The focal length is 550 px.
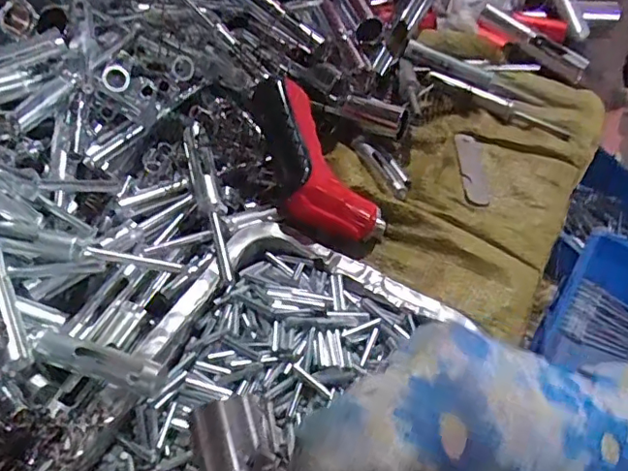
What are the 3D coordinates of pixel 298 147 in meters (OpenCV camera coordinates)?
(-0.011, -0.061, 0.384)

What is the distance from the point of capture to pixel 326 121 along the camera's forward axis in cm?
47.4

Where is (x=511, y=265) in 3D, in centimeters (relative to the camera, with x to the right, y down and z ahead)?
(14.3, 2.1, 39.8)

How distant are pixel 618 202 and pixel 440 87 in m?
0.89

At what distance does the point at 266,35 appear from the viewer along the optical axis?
19.56 inches

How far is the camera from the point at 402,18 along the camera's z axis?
53.1 cm

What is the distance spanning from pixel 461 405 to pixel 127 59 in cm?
37.7

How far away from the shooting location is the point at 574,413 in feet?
0.57

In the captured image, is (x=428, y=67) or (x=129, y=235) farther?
(x=428, y=67)

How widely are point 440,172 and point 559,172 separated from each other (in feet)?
0.35

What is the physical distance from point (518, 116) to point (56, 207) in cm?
40.2

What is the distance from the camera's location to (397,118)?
456mm

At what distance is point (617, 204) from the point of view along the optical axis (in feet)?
4.01

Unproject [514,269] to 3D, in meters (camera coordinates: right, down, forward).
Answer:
(0.144, 0.025, 0.396)

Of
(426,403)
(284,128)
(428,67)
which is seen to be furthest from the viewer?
(428,67)

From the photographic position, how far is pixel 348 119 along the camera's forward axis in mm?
470

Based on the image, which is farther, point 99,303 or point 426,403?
point 99,303

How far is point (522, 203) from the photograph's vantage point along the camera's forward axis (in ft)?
1.46

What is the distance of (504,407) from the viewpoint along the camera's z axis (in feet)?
0.53

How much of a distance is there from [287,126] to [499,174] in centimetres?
19.6

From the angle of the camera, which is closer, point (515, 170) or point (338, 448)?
point (338, 448)

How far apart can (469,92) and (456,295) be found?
232mm

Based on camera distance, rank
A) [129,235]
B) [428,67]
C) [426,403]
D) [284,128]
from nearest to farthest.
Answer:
[426,403] → [129,235] → [284,128] → [428,67]
